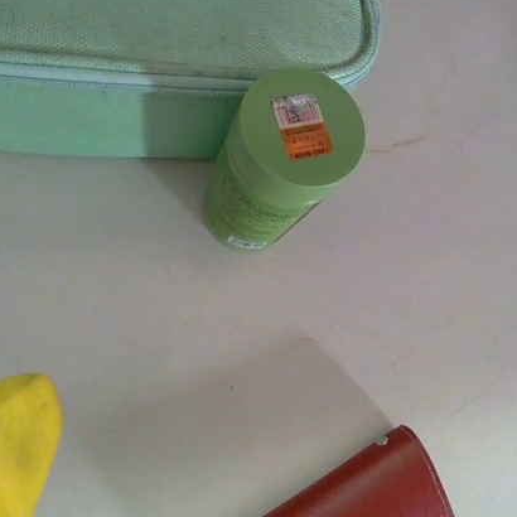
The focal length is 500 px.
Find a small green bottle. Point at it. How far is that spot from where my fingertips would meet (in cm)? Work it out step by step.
Where the fingertips would meet: at (307, 398), depth: about 9.4 cm
Small green bottle: at (280, 158), depth: about 17.3 cm
Forward = object depth - fingertip depth = 17.3 - 9.4 = 7.9 cm
Right of the fingertips: about -0.8 cm
Down from the fingertips: about -5.4 cm
Straight-line distance = sqrt(forward^2 + right^2 + down^2) = sqrt(7.9^2 + (-0.8)^2 + (-5.4)^2) = 9.6 cm
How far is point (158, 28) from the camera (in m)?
0.193
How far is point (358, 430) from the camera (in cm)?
26.1
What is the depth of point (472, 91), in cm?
35.4
